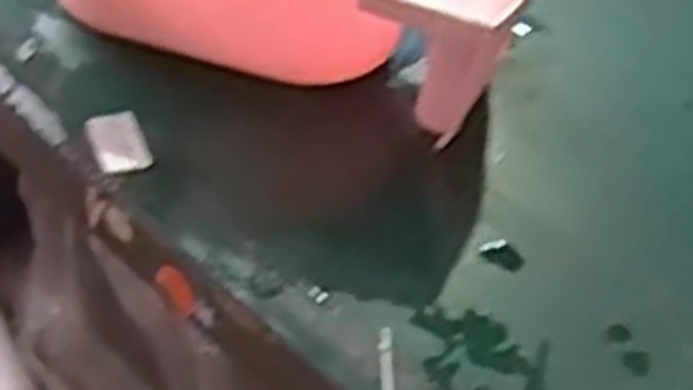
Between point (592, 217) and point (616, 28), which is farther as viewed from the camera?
point (616, 28)

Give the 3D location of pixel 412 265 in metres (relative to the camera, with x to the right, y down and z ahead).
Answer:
(0.033, 0.036, 0.613)

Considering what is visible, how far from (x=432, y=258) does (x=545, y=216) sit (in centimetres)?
7.7

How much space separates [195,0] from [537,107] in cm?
21.8

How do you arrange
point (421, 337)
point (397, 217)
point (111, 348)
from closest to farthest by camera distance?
point (421, 337)
point (397, 217)
point (111, 348)

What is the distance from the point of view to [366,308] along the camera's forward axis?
23.18 inches

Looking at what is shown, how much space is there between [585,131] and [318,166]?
0.17m

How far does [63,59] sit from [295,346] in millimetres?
249

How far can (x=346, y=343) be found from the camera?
22.41 inches

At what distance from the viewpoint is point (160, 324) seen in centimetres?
120.9

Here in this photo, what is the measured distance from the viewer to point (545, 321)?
0.60 m

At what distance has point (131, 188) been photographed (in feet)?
2.07

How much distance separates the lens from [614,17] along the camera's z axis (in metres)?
0.80

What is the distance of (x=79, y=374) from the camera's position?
1.35m

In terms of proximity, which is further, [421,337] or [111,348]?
[111,348]

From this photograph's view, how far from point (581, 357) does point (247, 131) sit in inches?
8.60

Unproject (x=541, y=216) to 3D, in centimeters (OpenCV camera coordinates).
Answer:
(10.4, 1.1, 65.6)

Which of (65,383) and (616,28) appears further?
(65,383)

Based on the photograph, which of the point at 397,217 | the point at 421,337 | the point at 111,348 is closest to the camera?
the point at 421,337

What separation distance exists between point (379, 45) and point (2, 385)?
2.799 feet

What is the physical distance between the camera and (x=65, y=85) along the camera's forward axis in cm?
68.2

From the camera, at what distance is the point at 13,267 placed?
4.871 ft

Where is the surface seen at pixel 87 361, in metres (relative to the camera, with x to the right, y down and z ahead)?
(-0.293, 0.188, 1.341)
